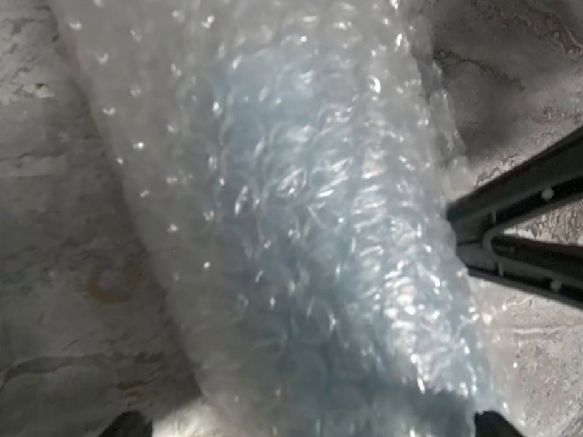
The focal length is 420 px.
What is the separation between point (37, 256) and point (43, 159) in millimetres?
25

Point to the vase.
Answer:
(306, 239)

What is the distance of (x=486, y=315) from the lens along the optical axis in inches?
7.32

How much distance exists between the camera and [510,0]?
0.196 metres

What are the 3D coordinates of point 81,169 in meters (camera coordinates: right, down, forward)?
(-0.059, -0.013, 0.122)

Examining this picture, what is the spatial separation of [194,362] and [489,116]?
0.524 feet

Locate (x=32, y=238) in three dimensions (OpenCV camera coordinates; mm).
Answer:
(-70, 5, 118)

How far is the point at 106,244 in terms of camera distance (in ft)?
0.409

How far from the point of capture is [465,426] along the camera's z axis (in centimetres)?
10.8

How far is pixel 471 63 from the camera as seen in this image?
0.606ft

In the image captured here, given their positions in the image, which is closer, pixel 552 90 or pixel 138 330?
pixel 138 330

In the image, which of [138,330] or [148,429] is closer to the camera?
[148,429]

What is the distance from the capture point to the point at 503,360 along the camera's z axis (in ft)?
0.621

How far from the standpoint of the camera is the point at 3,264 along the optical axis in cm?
11.5

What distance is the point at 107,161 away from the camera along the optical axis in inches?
4.91

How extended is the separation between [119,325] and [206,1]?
0.285 feet

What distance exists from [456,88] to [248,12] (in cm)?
12.1

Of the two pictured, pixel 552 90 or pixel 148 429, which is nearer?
pixel 148 429
